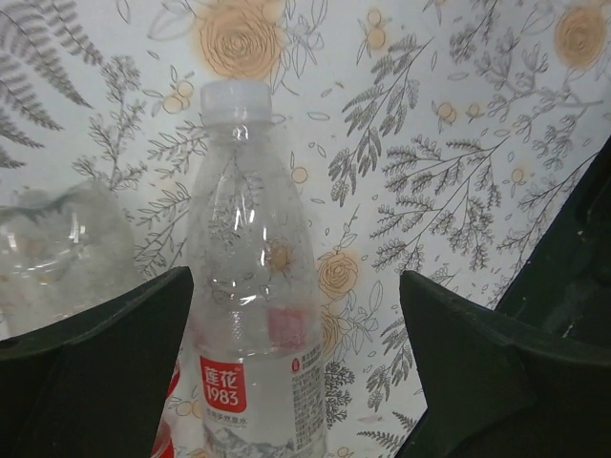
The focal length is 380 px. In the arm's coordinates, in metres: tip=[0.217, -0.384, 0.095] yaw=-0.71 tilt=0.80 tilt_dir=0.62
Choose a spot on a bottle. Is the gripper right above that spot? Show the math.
Bottle: pixel (255, 319)
Where the gripper would land: (266, 251)
Gap right in the picture ≈ -0.013 m
Gap up in the picture ≈ -0.022 m
Picture right, in the arm's axes = (cos(yaw), sin(yaw)) = (cos(-0.71), sin(-0.71)) = (0.758, -0.652)
Picture up, in the arm's axes = (-sin(yaw), cos(yaw)) = (0.652, 0.758)
Move = gap right × picture right + gap up × picture up = -0.013 × (0.758, -0.652) + (-0.022) × (0.652, 0.758) = (-0.024, -0.008) m
New position = tip + move = (0.217, -0.384) + (-0.024, -0.008) = (0.193, -0.392) m
Distance to move = √((-0.024)² + (-0.008)²) = 0.025 m
Lined up (within 0.02 m)? 0.025 ≥ 0.02, so no
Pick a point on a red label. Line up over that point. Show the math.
Red label: pixel (223, 377)
Where the gripper would land: (266, 251)
Gap right in the picture ≈ -0.027 m
Gap up in the picture ≈ -0.047 m
Picture right, in the arm's axes = (cos(yaw), sin(yaw)) = (cos(-0.71), sin(-0.71)) = (0.758, -0.652)
Picture up, in the arm's axes = (-sin(yaw), cos(yaw)) = (0.652, 0.758)
Move = gap right × picture right + gap up × picture up = -0.027 × (0.758, -0.652) + (-0.047) × (0.652, 0.758) = (-0.051, -0.018) m
New position = tip + move = (0.217, -0.384) + (-0.051, -0.018) = (0.166, -0.402) m
Distance to move = √((-0.051)² + (-0.018)²) = 0.054 m
Lined up before moving (within 0.02 m)? 0.054 ≥ 0.02, so no
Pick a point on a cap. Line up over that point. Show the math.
Cap: pixel (230, 100)
Where the gripper would land: (266, 251)
Gap right in the picture ≈ -0.020 m
Gap up in the picture ≈ 0.082 m
Picture right, in the arm's axes = (cos(yaw), sin(yaw)) = (cos(-0.71), sin(-0.71)) = (0.758, -0.652)
Picture up, in the arm's axes = (-sin(yaw), cos(yaw)) = (0.652, 0.758)
Move = gap right × picture right + gap up × picture up = -0.020 × (0.758, -0.652) + 0.082 × (0.652, 0.758) = (0.038, 0.075) m
New position = tip + move = (0.217, -0.384) + (0.038, 0.075) = (0.255, -0.309) m
Distance to move = √(0.038² + 0.075²) = 0.084 m
Lined up before moving (within 0.02 m)? 0.084 ≥ 0.02, so no
